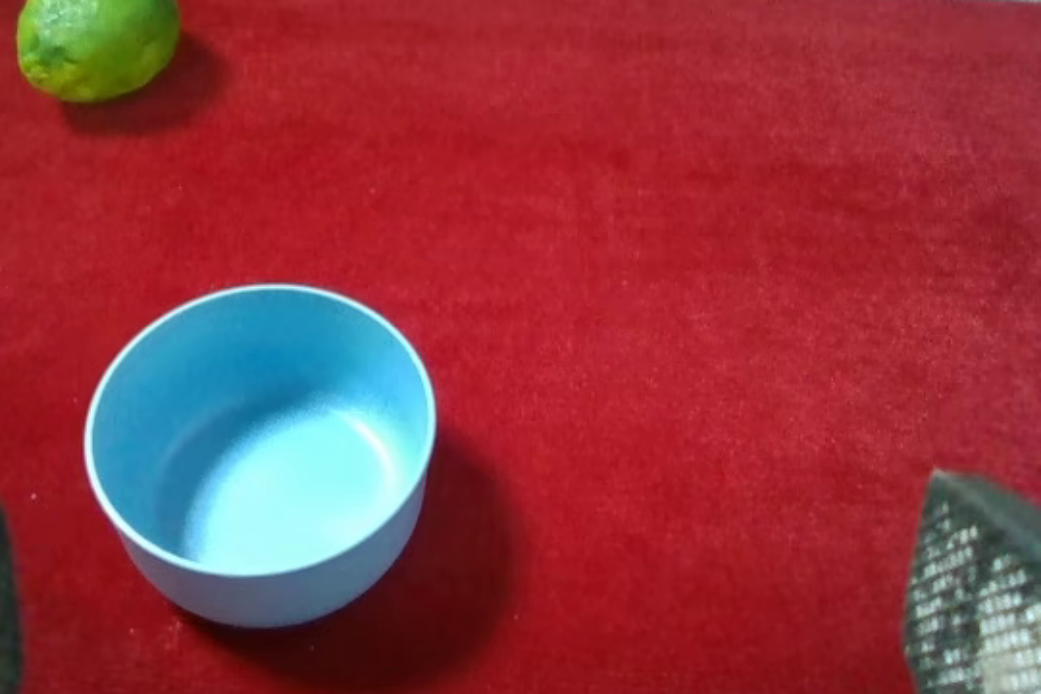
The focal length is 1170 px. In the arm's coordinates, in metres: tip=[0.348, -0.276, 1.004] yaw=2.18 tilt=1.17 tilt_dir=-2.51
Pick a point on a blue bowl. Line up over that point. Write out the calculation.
Blue bowl: at (124, 402)
Going straight down, the gripper lands: below the picture
Offset right in the picture ≈ -0.109 m
Offset up in the picture ≈ 0.187 m
Picture right, in the arm's axes = (cos(yaw), sin(yaw)) = (cos(2.18), sin(2.18)) = (-0.572, 0.820)
Picture up, in the arm's axes = (-sin(yaw), cos(yaw)) = (-0.820, -0.572)
Move = offset right * picture right + offset up * picture up = -0.109 * (-0.572, 0.820) + 0.187 * (-0.820, -0.572) = (-0.091, -0.196) m
New position = tip + move = (0.348, -0.276) + (-0.091, -0.196) = (0.257, -0.472) m
Distance to move = sqrt((-0.091)^2 + (-0.196)^2) = 0.216 m
Lined up before the move (within 0.02 m)? 0.216 >= 0.02, so no
